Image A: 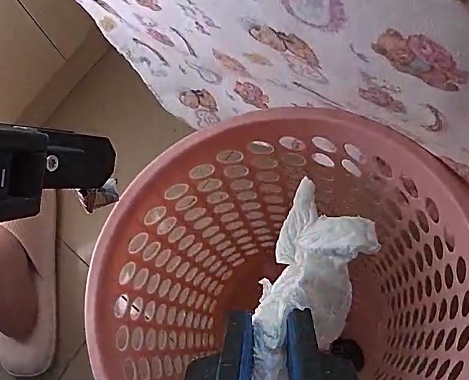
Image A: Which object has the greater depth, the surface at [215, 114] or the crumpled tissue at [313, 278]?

surface at [215, 114]

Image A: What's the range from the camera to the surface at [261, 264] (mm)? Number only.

452

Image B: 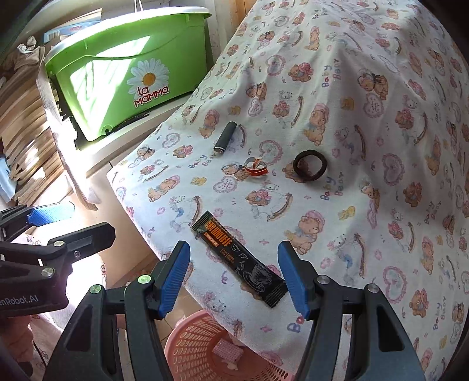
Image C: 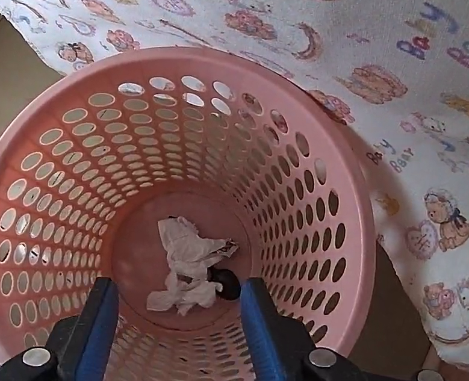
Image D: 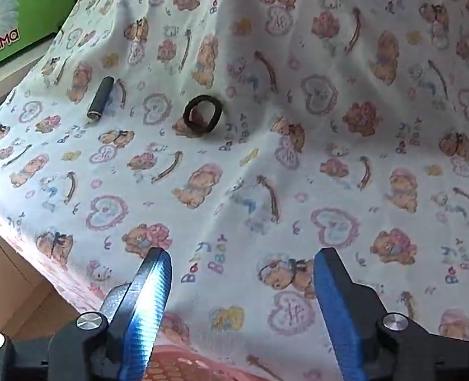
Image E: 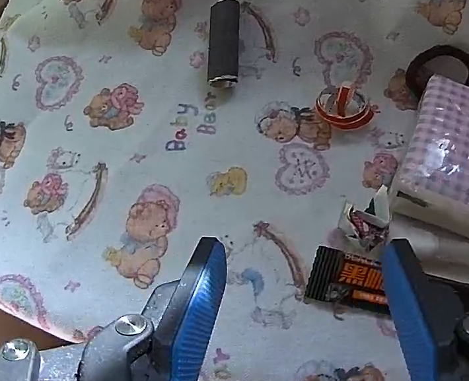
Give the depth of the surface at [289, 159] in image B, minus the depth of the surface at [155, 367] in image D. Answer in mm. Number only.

-173

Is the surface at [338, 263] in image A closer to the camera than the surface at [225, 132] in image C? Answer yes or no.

Yes

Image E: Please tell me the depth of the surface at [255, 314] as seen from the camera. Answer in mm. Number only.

157

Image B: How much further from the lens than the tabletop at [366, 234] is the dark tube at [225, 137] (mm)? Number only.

112

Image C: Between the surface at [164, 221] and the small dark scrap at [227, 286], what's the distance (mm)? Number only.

100

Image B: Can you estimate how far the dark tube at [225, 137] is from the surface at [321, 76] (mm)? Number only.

153

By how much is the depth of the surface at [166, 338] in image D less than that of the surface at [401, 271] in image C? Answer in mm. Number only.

33

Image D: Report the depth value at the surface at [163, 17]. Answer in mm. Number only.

319

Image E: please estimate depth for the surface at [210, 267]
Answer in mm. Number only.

113

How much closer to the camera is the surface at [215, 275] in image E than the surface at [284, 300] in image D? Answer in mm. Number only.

72

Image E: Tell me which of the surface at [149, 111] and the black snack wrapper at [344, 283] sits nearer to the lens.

black snack wrapper at [344, 283]

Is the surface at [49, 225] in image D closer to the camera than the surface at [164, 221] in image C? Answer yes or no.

Yes

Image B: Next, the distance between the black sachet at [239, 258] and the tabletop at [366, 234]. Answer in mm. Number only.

116

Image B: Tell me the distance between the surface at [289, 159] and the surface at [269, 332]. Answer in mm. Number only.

183

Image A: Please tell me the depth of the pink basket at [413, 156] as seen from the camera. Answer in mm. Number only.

246

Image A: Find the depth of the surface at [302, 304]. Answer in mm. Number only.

127

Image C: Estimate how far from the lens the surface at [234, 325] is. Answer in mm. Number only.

358

